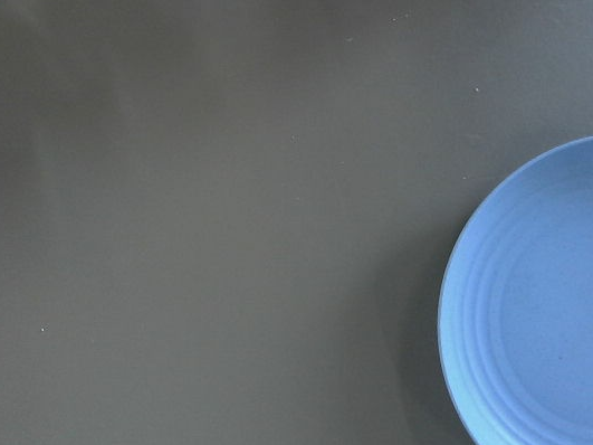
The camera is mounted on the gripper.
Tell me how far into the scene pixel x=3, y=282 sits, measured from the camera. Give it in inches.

Approximately 13.2 inches

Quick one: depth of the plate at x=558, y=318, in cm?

Approximately 32.7 centimeters

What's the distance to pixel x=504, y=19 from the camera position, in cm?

Approximately 33.4 centimeters

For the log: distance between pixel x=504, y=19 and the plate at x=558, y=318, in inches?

Approximately 7.6 inches

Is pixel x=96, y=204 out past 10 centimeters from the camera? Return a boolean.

True

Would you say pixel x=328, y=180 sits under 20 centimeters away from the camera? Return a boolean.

False

